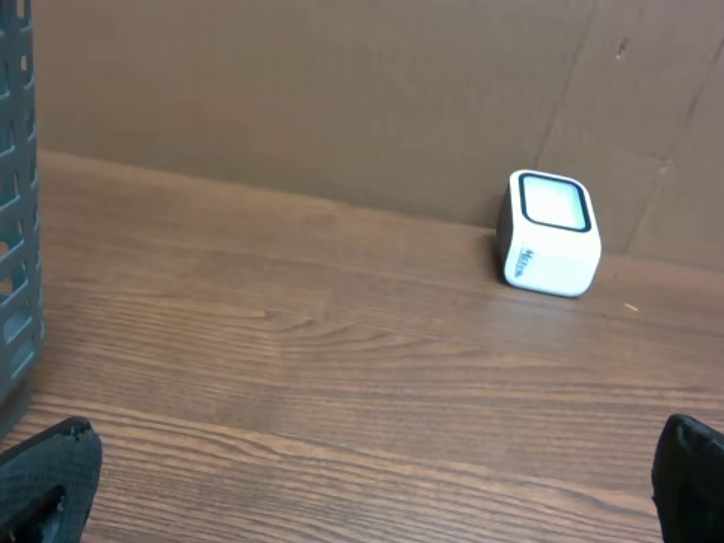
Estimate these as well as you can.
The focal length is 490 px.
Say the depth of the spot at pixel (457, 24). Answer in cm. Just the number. 52.7
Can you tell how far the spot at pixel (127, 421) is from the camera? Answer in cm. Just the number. 29.1
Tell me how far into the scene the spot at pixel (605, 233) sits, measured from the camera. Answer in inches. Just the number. 24.5
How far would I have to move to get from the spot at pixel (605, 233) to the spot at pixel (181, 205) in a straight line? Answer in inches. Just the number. 20.4
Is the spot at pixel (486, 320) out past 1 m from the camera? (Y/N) N
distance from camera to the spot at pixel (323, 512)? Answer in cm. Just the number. 26.1
